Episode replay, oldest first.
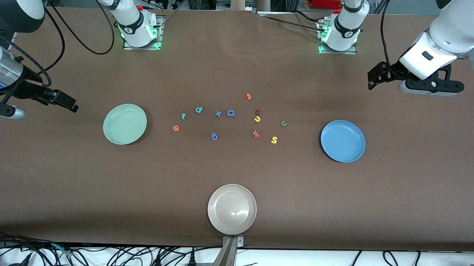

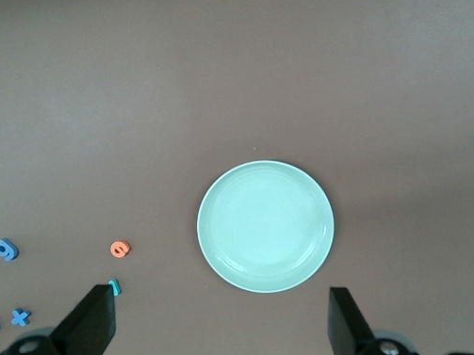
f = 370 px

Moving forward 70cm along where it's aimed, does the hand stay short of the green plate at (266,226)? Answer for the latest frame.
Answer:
No.
